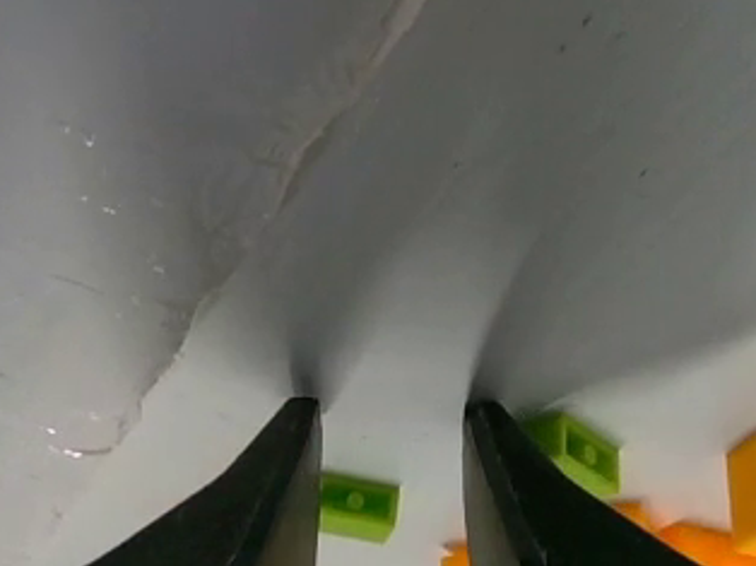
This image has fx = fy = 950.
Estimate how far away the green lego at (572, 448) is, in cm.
15.2
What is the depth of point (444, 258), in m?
0.12
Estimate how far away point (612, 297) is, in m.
0.12
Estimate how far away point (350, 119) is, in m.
0.10
